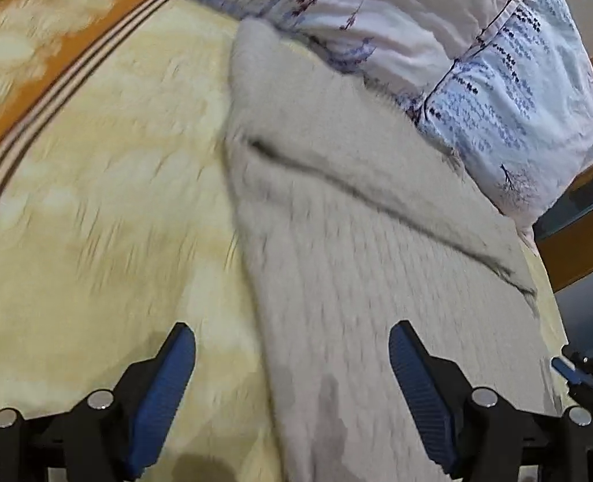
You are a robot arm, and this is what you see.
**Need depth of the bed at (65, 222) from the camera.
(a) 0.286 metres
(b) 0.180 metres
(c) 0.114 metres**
c

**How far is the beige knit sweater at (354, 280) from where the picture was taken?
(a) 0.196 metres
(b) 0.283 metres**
a

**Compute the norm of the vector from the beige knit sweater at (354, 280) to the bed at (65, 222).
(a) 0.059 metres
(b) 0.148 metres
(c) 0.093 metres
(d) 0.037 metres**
b

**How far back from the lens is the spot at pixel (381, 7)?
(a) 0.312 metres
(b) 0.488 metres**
a

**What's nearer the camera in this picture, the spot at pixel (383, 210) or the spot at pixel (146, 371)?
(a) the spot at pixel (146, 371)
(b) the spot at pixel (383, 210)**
a

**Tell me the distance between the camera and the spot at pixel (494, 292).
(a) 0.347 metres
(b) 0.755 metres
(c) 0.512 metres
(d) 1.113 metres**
a

